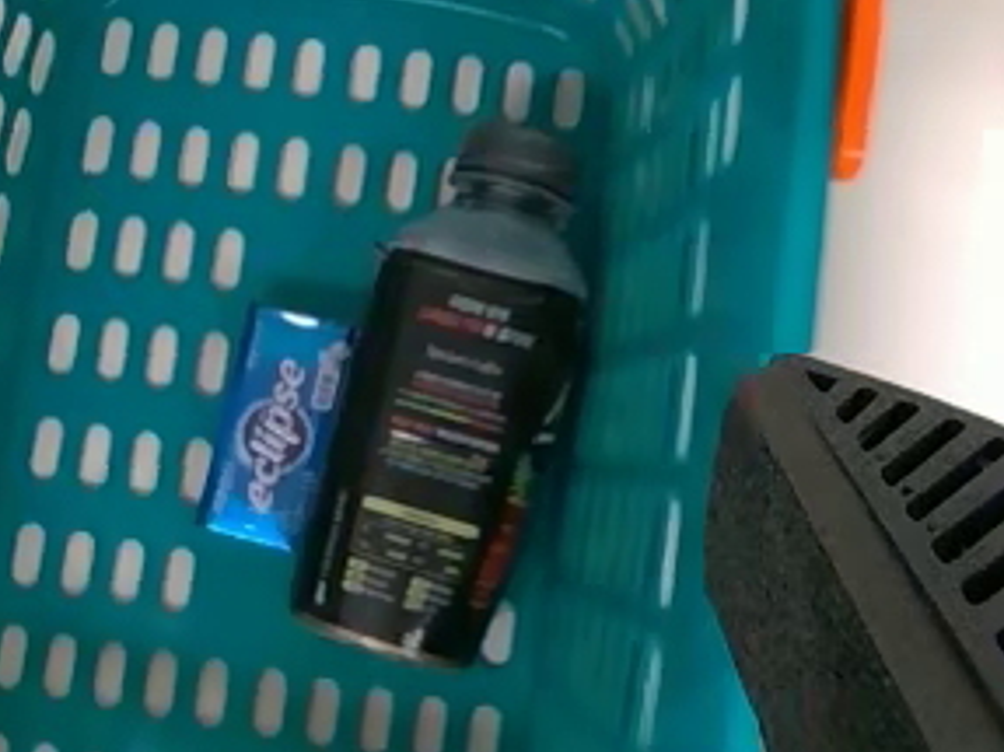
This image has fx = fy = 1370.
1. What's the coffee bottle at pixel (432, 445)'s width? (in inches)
2.7
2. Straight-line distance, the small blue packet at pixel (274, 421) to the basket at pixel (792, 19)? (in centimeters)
22.6
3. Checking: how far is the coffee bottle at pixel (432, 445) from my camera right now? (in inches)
15.7
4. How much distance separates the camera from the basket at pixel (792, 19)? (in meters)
0.277
